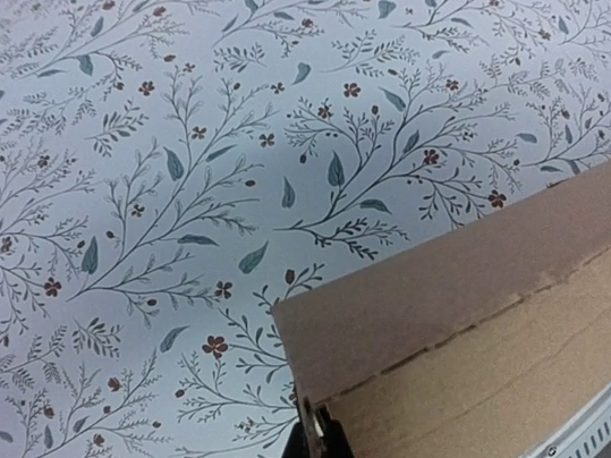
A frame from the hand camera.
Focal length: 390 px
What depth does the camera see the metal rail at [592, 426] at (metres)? Roughly 0.278 m
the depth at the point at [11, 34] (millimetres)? Roughly 359 mm
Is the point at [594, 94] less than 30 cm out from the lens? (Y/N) N
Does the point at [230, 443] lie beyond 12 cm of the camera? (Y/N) Y
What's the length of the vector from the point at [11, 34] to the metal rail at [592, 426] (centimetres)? Roughly 81.1 cm
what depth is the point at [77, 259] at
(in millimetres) Roughly 304 mm
